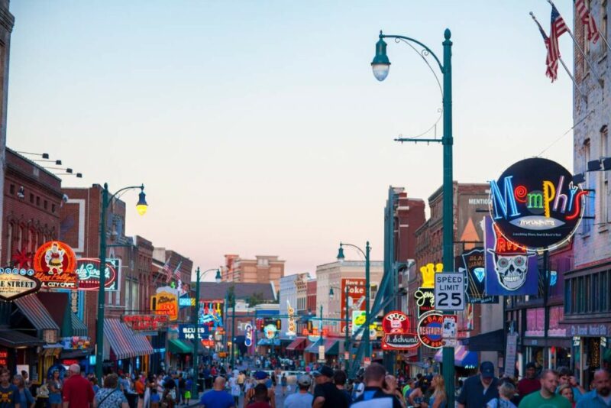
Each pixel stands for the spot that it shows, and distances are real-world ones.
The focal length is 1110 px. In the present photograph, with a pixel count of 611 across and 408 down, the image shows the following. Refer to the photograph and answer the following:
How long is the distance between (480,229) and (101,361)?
2716cm

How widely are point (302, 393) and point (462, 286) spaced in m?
4.65

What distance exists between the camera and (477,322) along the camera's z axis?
5331 centimetres

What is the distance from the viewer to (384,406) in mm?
10242

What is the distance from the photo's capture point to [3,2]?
4038 cm

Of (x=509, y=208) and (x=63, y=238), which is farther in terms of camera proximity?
(x=63, y=238)

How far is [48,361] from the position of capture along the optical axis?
159ft

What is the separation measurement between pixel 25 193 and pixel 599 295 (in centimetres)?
2517

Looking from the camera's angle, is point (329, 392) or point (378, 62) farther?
point (378, 62)

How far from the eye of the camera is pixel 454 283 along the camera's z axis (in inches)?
792

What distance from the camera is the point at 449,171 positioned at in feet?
66.6

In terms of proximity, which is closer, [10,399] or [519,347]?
[10,399]

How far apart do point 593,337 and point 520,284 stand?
6.77m

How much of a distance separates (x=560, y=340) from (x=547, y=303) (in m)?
2.23

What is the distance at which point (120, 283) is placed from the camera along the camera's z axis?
69.2 metres

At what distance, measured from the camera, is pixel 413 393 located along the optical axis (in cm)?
2173

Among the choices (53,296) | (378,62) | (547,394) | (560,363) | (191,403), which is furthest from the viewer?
(191,403)

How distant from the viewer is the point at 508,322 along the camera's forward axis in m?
44.5

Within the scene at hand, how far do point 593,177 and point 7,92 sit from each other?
22052 millimetres

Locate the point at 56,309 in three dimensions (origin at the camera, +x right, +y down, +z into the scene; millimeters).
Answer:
(-10211, 4300, 45656)

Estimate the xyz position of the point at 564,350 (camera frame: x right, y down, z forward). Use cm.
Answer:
(823, 464, 3538)

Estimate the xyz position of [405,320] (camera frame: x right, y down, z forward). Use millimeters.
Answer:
(4991, 5788, 55406)

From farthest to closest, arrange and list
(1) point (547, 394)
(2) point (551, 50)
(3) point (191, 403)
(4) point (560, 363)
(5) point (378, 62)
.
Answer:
(3) point (191, 403), (4) point (560, 363), (2) point (551, 50), (5) point (378, 62), (1) point (547, 394)
